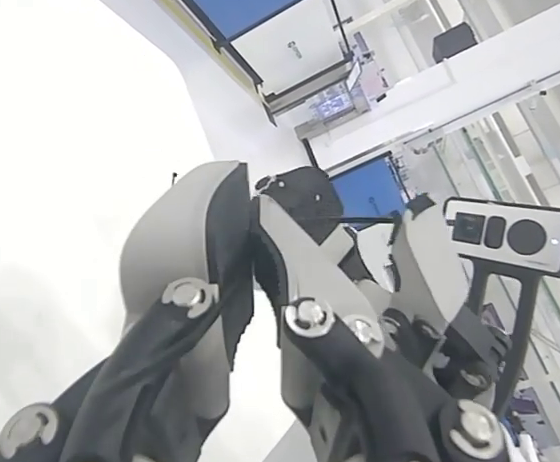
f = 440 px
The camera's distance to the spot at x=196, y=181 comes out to 0.4 ft.
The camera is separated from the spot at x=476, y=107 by 10.4 ft.
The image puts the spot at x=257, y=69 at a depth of 9.6 ft.
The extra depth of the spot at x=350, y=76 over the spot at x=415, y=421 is 10.5 ft.
